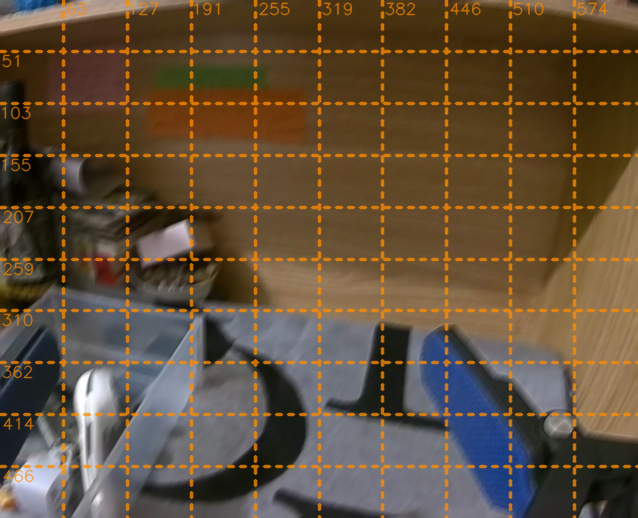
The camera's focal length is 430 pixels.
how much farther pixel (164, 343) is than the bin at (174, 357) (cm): 6.1
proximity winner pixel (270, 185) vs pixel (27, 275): pixel (27, 275)
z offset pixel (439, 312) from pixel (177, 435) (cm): 21.3
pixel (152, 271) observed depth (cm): 49.8
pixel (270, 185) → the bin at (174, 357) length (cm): 26.7
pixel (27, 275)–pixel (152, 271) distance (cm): 15.3
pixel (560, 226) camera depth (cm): 46.4
